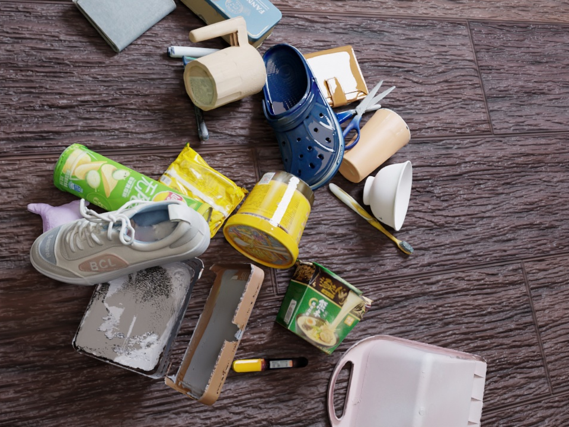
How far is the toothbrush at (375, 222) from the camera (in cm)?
93.8
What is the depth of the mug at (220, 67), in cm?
84.5
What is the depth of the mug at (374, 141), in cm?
93.8
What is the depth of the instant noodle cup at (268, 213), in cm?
83.3
